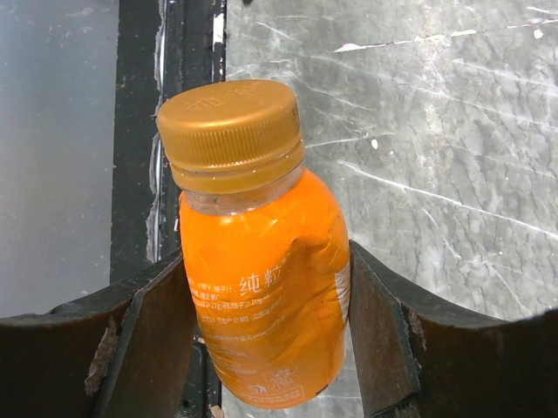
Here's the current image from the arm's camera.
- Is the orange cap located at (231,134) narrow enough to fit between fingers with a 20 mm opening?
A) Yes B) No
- B
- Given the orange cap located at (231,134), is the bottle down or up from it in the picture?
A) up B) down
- B
